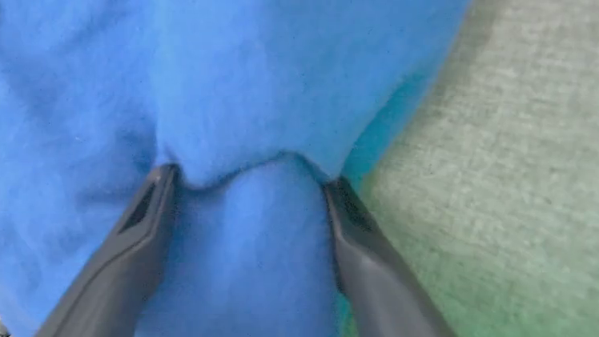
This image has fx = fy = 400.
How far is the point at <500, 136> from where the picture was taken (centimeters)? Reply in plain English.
Around 8 cm.

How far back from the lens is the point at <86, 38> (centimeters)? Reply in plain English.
It's 10 cm away.

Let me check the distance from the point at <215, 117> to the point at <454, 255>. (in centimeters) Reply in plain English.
Somewhere around 6 cm.

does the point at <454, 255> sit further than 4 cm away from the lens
Yes

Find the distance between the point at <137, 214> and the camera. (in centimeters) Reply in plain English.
Roughly 9 cm.

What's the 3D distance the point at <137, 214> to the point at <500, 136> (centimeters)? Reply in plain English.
They're about 8 cm apart.

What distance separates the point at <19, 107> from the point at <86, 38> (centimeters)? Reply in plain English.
Roughly 3 cm.

